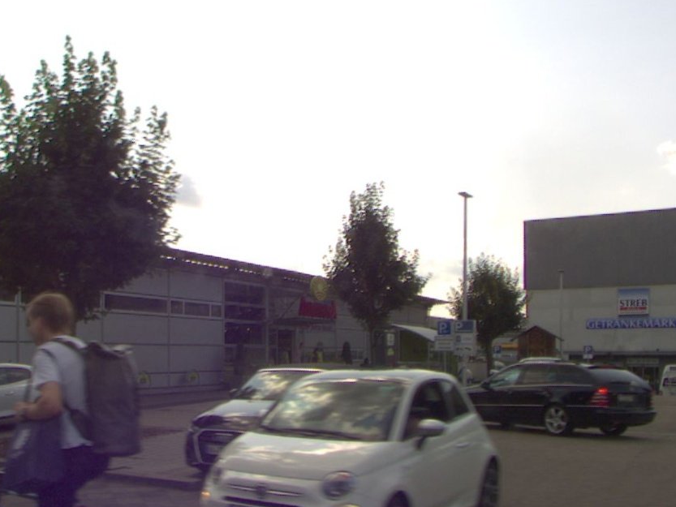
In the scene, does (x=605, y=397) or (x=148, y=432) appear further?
(x=605, y=397)

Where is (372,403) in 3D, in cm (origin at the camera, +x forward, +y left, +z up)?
(858, -36, -155)

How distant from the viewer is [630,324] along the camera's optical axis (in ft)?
201

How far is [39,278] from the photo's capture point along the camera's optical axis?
13452 millimetres

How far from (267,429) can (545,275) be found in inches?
2323

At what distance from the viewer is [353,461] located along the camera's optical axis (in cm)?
603

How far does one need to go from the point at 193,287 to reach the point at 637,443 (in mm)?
18574

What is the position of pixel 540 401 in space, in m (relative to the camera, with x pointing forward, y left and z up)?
(16.25, -3.86, -2.81)

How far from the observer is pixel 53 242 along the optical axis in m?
12.4

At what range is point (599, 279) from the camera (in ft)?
204

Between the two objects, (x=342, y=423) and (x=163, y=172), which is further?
(x=163, y=172)

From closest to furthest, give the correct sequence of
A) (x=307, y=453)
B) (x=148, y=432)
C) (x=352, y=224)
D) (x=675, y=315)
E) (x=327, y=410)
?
(x=148, y=432), (x=307, y=453), (x=327, y=410), (x=352, y=224), (x=675, y=315)

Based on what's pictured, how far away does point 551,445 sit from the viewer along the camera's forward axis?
14495 millimetres

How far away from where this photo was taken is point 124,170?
1375cm

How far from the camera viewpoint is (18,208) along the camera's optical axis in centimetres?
1243

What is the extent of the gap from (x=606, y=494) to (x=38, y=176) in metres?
10.3

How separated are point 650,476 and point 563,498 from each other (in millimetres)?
2116

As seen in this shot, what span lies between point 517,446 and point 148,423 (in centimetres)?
1157

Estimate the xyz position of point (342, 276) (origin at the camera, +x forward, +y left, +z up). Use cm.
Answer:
(2800, -6, -76)

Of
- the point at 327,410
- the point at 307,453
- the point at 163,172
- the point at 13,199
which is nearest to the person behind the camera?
the point at 307,453

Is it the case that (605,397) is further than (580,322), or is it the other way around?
(580,322)

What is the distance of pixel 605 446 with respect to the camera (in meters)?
14.7

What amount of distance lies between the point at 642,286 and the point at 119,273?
53.9 m
